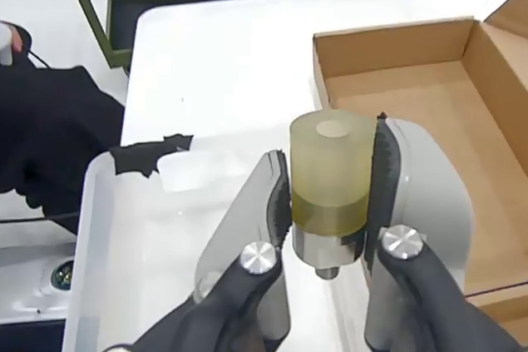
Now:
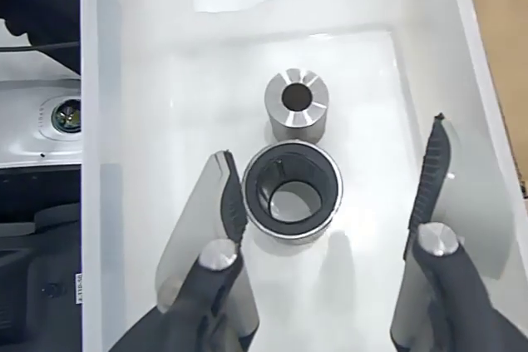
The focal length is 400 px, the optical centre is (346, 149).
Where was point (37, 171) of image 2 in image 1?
[32, 327]
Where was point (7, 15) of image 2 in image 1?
[29, 193]
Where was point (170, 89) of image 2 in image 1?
[143, 248]
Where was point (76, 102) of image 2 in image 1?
[71, 263]
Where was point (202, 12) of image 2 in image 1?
[169, 192]
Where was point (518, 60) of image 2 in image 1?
hidden
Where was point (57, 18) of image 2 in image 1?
[70, 195]
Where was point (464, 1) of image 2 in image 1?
hidden
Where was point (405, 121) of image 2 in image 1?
hidden
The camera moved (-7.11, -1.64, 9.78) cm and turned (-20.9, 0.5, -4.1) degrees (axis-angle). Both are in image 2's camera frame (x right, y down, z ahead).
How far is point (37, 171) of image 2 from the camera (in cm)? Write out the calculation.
In image 1: (32, 327)
Lens distortion: too large to triangulate
Depth by eye ≈ 47.7 cm
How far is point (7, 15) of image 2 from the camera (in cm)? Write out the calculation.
In image 1: (29, 193)
Lens distortion: too large to triangulate
Depth by eye ≈ 38.0 cm
